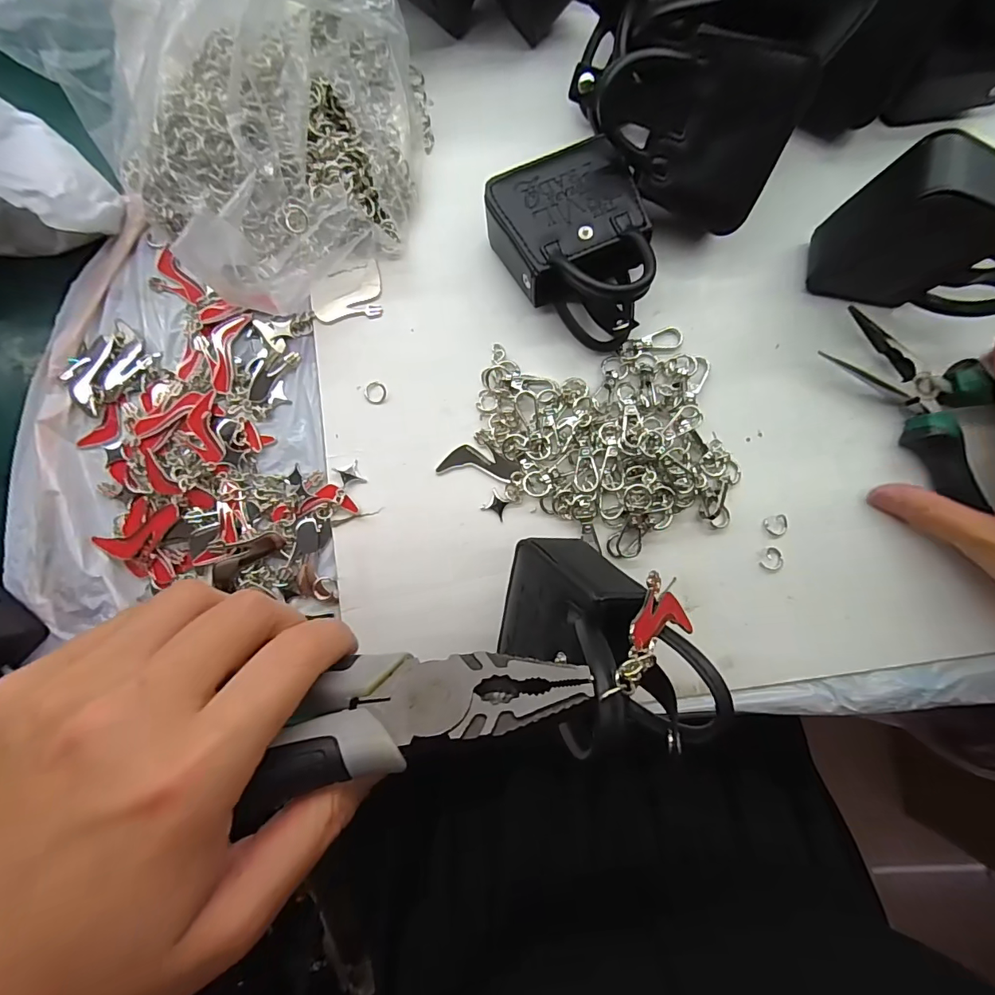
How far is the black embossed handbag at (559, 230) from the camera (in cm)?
25.3
